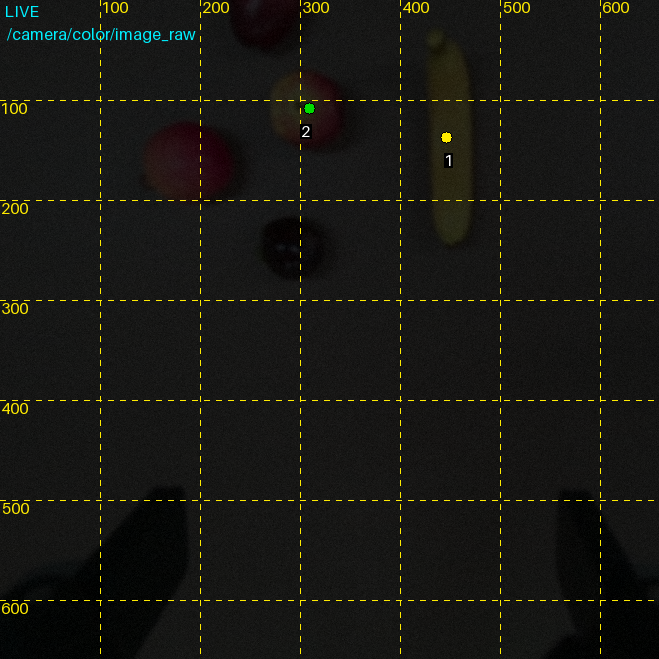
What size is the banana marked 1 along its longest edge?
18.6 cm
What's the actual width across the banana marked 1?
4.1 cm
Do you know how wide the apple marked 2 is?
6.5 cm
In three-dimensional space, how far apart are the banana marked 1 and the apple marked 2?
12.6 cm
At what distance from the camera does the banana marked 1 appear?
56.9 cm
